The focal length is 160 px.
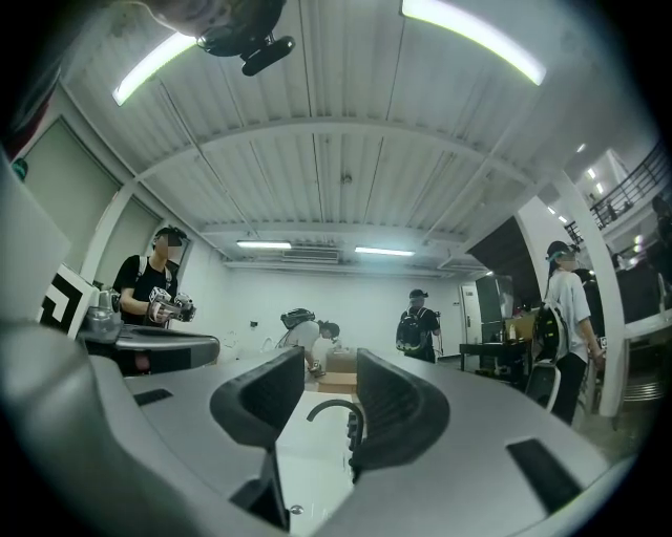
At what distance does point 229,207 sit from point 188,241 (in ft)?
4.929

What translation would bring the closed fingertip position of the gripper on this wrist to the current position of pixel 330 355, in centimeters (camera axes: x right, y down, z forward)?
(-3.8, 153.3, 268.9)

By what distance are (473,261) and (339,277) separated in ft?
11.365

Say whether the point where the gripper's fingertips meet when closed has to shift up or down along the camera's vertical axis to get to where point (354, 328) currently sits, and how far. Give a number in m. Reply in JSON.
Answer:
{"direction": "down", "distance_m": 1.285}

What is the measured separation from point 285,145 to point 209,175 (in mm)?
1270

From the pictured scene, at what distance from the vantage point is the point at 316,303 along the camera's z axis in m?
3.769

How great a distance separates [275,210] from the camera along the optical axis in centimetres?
244.0

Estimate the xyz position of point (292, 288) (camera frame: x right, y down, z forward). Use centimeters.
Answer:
(-101.7, 43.1, 389.6)

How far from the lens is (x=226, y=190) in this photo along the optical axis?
74.69 inches

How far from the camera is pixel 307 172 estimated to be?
5.764ft

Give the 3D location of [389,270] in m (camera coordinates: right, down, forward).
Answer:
(1.370, -0.045, 3.694)

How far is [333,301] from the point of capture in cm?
378.5

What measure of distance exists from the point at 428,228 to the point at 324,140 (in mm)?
2296

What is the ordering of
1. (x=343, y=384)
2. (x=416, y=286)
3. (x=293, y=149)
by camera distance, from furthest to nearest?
1. (x=416, y=286)
2. (x=343, y=384)
3. (x=293, y=149)

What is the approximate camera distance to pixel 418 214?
2294mm

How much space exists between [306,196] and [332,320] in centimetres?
272.1

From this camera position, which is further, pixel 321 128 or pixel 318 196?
pixel 318 196

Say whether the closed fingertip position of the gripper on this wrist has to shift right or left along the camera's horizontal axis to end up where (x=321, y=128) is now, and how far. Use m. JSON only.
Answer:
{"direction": "left", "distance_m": 0.086}

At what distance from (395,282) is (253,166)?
3.834 m

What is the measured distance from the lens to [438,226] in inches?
98.60

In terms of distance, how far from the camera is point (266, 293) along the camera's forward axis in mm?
3864

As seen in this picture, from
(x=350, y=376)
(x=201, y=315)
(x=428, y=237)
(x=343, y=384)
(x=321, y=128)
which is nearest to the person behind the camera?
(x=321, y=128)

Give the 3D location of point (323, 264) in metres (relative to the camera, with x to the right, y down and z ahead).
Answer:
(-0.205, -0.167, 3.680)

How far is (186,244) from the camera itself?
8.805 ft

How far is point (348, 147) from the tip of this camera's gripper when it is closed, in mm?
1922

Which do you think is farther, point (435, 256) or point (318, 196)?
point (435, 256)

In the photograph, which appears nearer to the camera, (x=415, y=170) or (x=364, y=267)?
(x=415, y=170)
